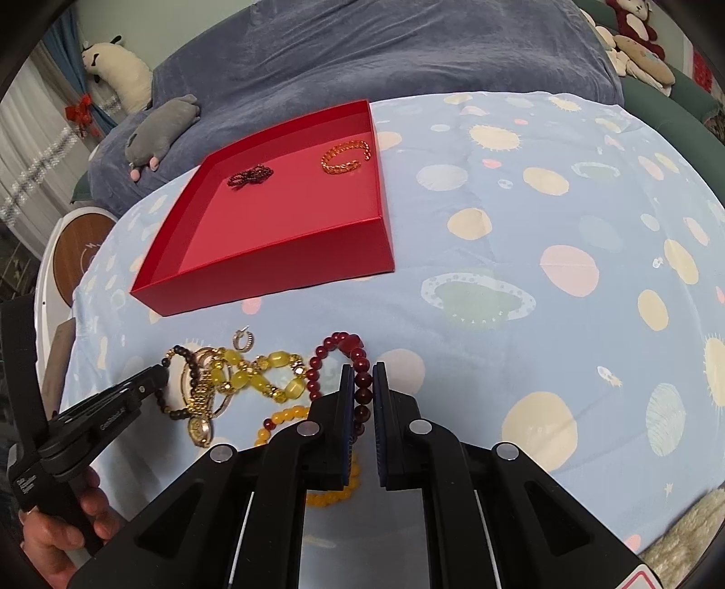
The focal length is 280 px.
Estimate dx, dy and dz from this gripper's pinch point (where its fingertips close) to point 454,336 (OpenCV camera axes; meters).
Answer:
(0.052, -0.018, 0.029)

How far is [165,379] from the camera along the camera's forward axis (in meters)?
0.191

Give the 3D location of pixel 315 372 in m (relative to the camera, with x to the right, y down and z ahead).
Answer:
(-0.029, 0.041, 0.165)

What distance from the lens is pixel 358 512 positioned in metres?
0.120

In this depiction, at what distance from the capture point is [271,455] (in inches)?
2.40

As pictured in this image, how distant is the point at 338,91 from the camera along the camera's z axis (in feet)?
2.173

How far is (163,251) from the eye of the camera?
24.4 cm

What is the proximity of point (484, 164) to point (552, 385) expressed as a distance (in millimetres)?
212

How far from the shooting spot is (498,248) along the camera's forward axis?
18.1cm

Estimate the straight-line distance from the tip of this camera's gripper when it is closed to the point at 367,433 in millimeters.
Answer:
36

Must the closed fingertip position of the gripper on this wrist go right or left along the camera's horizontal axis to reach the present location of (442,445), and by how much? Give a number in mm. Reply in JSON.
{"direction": "right", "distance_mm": 19}

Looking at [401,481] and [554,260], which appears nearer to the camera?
[401,481]

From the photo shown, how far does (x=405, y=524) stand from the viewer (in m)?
0.112

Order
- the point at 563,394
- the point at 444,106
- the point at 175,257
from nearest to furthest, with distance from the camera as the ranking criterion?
the point at 563,394 → the point at 175,257 → the point at 444,106

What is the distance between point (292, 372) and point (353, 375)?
0.231 ft

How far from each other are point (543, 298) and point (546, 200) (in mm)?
103

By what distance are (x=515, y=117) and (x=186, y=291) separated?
432 mm

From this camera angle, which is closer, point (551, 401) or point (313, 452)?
point (313, 452)

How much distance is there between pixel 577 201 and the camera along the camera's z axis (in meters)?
0.184

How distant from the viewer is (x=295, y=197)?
272 millimetres

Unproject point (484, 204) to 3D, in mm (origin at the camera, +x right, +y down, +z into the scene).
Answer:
(99, -82, 205)

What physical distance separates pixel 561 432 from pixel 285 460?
0.141 metres

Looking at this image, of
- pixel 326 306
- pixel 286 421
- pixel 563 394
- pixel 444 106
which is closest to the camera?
pixel 563 394

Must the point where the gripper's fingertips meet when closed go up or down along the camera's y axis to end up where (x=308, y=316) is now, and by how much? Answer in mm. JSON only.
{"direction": "up", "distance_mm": 29}

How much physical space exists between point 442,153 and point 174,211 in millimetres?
308

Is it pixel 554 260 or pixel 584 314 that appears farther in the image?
pixel 554 260

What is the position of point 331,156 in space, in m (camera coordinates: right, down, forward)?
(-0.039, -0.174, 0.297)
